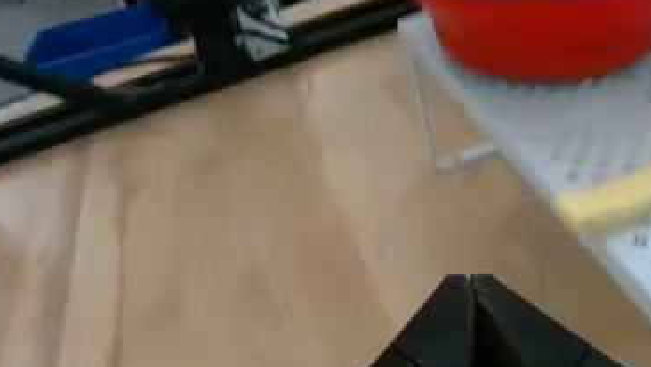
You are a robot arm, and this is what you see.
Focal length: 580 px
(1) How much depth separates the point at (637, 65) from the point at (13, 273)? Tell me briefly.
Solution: 253 millimetres farther.
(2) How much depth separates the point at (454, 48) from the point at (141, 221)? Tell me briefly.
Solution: 236 millimetres farther.
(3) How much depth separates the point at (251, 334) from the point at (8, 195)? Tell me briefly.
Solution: 253 millimetres farther.
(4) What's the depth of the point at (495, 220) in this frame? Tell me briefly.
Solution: Somewhere near 431 millimetres.
